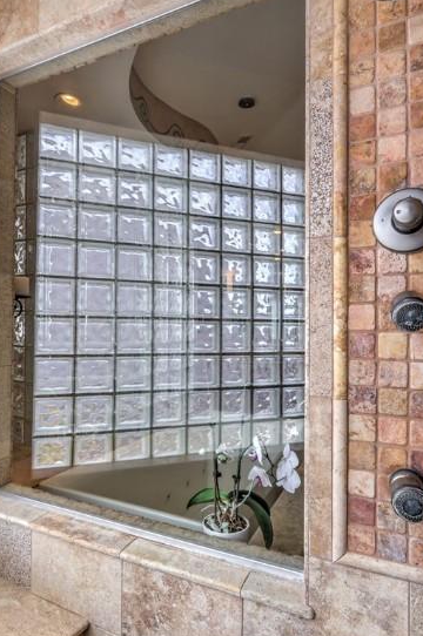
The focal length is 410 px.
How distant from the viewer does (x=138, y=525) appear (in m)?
1.16

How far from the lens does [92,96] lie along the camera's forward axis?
5.25 feet

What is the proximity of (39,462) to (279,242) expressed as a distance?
3.95 ft

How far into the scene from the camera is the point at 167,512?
1.21 meters

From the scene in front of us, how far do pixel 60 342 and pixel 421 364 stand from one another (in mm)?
1334

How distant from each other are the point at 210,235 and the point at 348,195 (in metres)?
0.92

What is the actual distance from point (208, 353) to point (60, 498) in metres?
0.75

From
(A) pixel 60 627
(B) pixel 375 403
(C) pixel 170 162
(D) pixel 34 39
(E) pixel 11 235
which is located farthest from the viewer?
(C) pixel 170 162

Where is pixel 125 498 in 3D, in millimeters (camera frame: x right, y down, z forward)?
(-286, 597, 1346)

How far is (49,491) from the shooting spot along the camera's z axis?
4.66 ft

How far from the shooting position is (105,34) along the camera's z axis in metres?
1.25

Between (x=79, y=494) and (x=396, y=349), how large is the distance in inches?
45.1

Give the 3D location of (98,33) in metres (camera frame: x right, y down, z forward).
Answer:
(-0.34, -0.84, 1.24)

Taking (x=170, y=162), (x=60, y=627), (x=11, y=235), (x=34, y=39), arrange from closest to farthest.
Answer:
(x=60, y=627) → (x=34, y=39) → (x=11, y=235) → (x=170, y=162)

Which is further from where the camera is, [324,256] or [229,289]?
[229,289]

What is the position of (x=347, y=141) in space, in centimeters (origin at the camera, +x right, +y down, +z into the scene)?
(28, -36, 85)

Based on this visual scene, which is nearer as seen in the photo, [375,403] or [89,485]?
[375,403]

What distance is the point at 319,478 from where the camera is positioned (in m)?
0.86

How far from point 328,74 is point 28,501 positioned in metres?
1.47

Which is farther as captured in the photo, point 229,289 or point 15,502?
point 229,289

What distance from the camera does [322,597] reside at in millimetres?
833

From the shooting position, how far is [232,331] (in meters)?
1.62

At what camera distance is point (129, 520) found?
1189 millimetres
